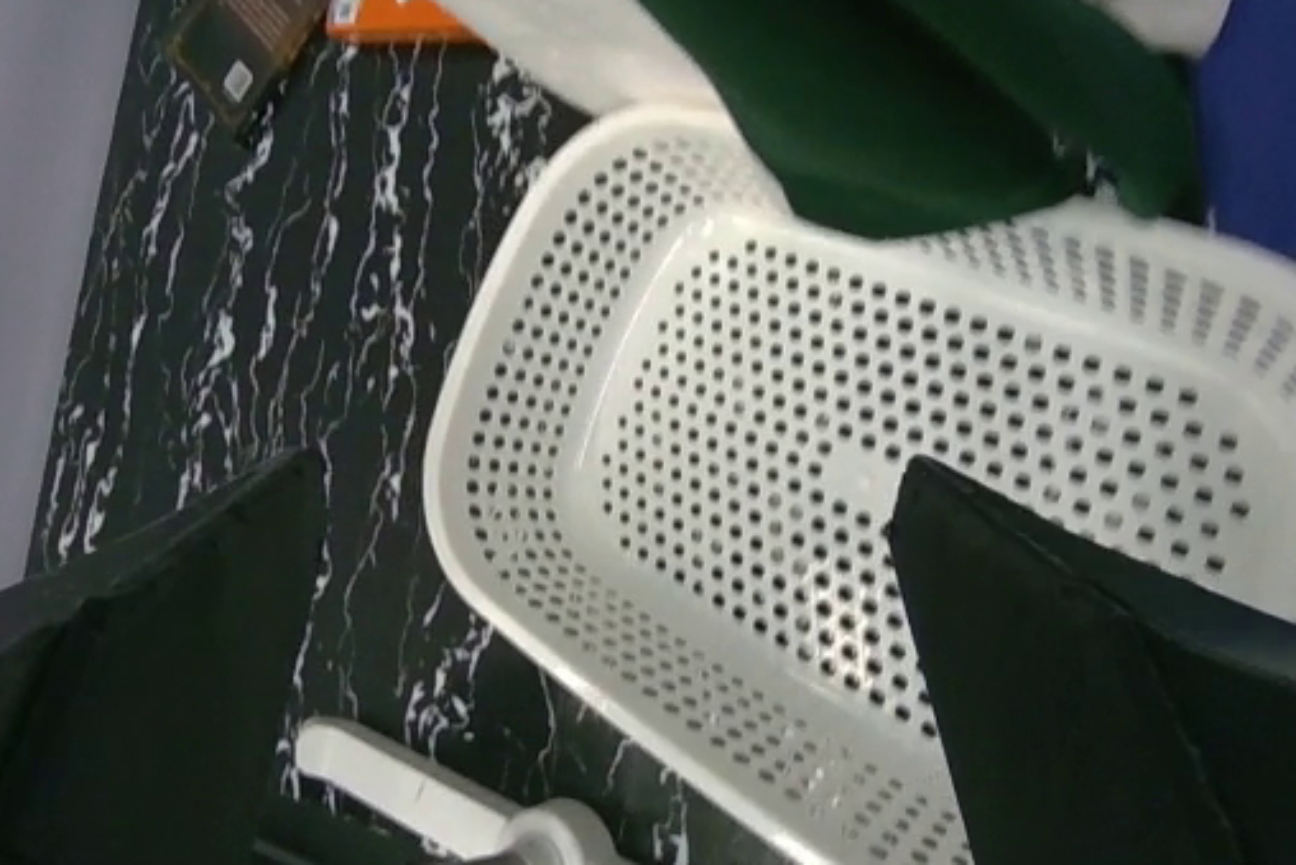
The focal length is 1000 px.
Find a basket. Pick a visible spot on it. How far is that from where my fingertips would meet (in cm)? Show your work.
Where the fingertips would meet: at (597, 470), depth ≈ 14.9 cm
Basket: at (697, 381), depth ≈ 49.5 cm
Ahead = object depth - fingertip depth = 49.5 - 14.9 = 34.6 cm
Right of the fingertips ≈ 4.5 cm
Down from the fingertips ≈ 0.1 cm
Total distance = sqrt(ahead^2 + right^2 + down^2) = sqrt(34.6^2 + 4.5^2 + 0.1^2) = 34.9 cm
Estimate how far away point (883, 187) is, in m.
0.29
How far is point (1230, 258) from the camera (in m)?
0.30
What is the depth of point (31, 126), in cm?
88.9
